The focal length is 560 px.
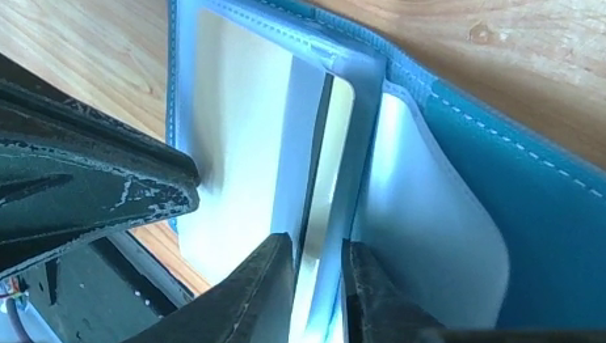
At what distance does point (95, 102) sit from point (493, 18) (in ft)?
0.608

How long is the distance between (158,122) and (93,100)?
50mm

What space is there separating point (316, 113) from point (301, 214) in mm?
29

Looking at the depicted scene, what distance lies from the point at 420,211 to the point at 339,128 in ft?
0.086

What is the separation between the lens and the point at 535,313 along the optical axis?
4.49 inches

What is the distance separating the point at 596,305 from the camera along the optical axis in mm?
104

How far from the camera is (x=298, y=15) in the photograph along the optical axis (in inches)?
5.49

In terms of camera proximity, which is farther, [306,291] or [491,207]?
[306,291]

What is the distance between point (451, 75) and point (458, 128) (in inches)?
0.47

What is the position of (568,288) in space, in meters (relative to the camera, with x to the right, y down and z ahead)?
(0.053, 0.023, 0.108)

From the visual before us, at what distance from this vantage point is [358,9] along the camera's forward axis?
0.131m

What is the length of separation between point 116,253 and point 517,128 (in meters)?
0.241

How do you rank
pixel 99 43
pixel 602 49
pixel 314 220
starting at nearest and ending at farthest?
pixel 602 49 → pixel 314 220 → pixel 99 43

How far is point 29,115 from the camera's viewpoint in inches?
5.60

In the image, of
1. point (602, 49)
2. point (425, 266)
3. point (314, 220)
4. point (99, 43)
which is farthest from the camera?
point (99, 43)

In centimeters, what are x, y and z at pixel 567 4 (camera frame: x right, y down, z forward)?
(4.7, -3.0, 9.8)

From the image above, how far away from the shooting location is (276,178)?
0.492 ft

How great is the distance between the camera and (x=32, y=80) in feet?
0.480

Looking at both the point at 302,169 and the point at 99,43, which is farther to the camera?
the point at 99,43

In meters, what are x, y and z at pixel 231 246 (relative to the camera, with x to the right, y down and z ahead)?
(-0.022, 0.023, 0.176)

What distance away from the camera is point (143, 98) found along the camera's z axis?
21.5 centimetres

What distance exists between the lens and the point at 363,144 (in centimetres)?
13.0

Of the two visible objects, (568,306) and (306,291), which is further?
(306,291)
